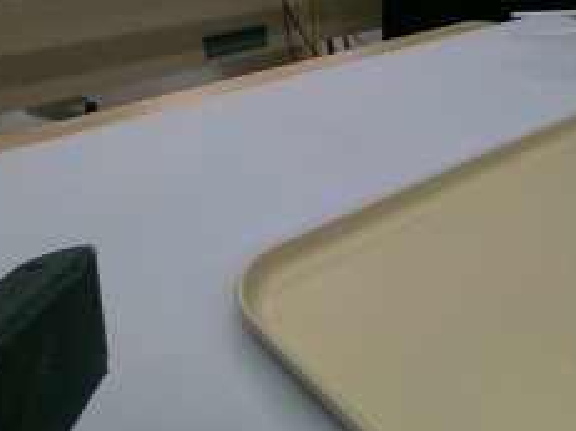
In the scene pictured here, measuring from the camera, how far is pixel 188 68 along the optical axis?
1497 millimetres

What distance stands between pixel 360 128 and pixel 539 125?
0.410ft

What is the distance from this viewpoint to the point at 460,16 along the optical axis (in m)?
1.371

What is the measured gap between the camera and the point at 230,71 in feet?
5.142

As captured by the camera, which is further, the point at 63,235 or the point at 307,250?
the point at 63,235

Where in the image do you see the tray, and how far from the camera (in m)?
[534,245], 0.254 m

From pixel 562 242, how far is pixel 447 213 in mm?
56

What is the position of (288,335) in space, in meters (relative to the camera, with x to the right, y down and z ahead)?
(0.000, 0.047, 0.212)

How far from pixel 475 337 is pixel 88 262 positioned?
0.526 feet

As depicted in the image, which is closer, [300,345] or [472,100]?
[300,345]

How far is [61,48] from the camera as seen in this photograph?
1.290 m

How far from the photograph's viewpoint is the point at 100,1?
1.295 meters

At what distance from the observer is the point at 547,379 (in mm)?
185

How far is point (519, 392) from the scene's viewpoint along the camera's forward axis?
18.2 centimetres

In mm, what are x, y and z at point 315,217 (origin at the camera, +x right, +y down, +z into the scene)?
(15, 1, 287)

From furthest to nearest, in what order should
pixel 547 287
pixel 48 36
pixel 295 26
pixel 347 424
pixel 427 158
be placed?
pixel 295 26 > pixel 48 36 > pixel 427 158 > pixel 547 287 > pixel 347 424

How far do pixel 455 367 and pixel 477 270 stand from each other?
2.43 inches

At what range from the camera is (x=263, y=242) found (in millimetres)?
269
